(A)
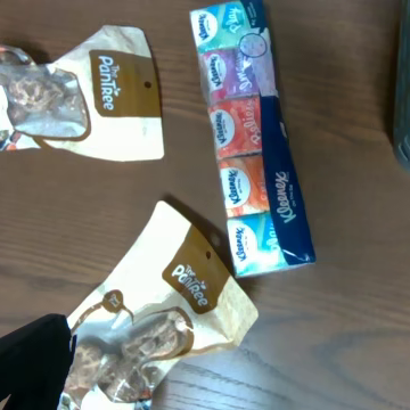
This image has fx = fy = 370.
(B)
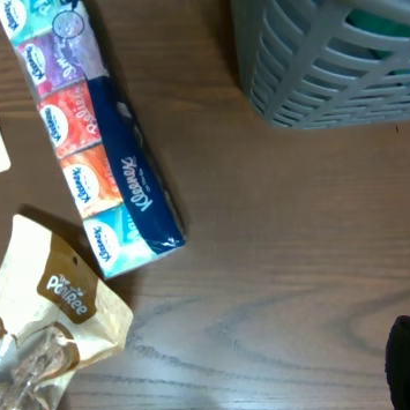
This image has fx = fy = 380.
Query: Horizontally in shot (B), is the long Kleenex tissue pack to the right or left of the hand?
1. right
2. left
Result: 2. left
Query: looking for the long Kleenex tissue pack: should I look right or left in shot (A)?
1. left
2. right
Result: 2. right
